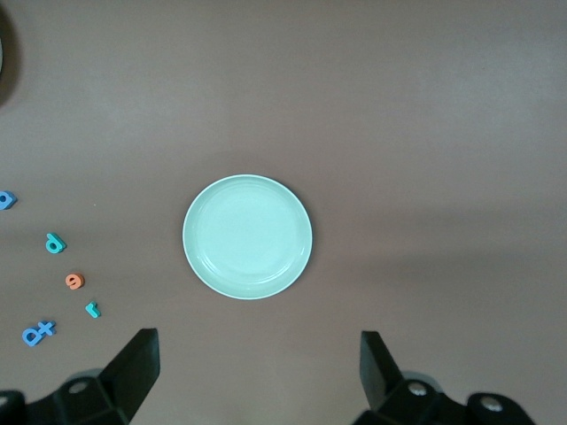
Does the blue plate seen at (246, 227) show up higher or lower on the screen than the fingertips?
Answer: higher
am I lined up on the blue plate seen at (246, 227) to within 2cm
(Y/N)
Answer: N
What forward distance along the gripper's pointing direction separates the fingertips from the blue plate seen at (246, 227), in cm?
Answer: 38.0cm
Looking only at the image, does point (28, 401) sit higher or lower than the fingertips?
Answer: lower
